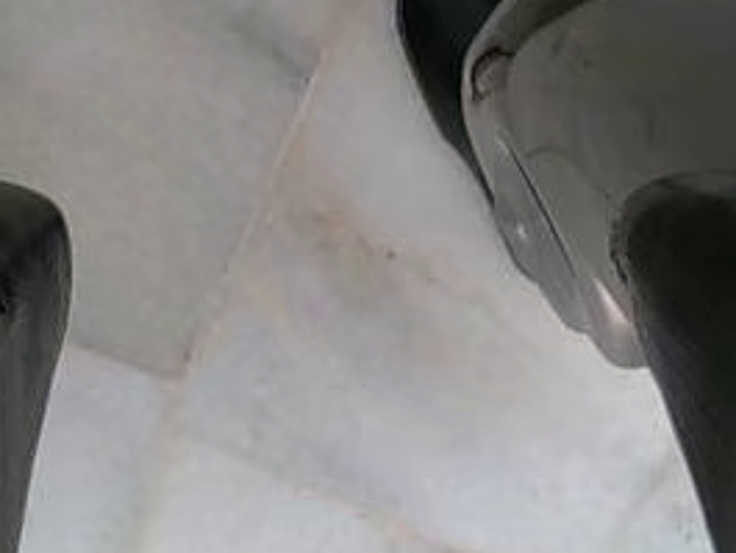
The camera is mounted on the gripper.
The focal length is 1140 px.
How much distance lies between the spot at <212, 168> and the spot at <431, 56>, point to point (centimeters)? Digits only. 13.5
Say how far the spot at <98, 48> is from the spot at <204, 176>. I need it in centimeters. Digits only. 9.1
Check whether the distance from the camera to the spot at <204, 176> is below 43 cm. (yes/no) No
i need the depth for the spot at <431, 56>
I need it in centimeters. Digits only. 58.4
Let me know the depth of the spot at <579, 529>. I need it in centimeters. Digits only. 67.4
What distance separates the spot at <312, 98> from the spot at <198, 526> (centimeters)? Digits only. 26.4
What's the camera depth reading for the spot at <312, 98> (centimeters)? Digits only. 60.7
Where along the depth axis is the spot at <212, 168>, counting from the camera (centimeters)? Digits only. 61.9
